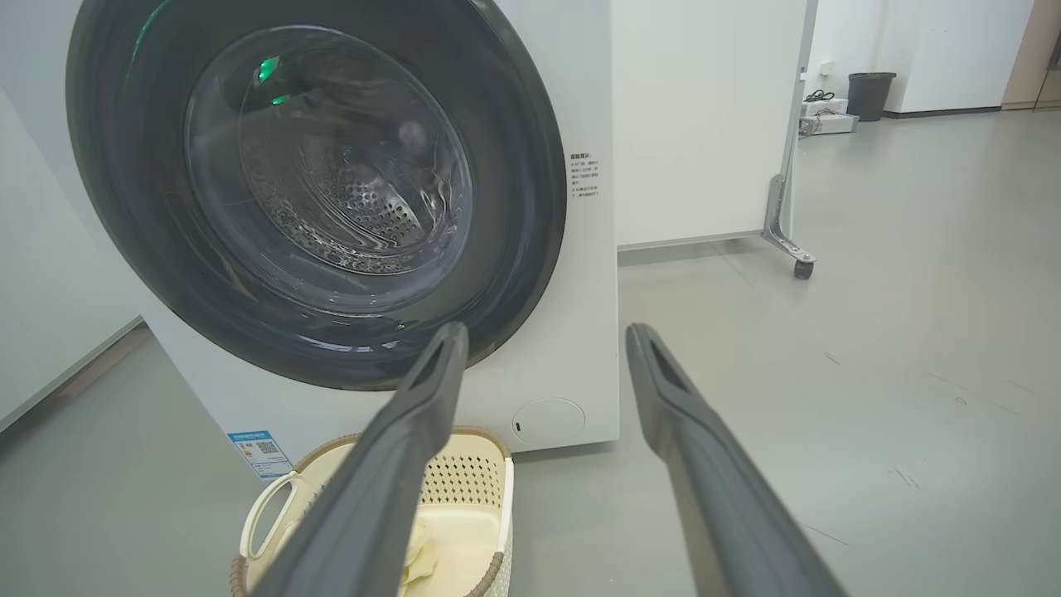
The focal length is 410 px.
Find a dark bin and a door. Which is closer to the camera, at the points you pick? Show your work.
Dark bin: pixel (870, 95), depth: about 235.8 cm
Door: pixel (125, 207), depth: about 39.3 cm
Comparison: 39.3 < 235.8
Answer: door
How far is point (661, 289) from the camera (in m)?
1.084
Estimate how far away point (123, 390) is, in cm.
97.4
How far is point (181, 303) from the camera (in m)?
0.447
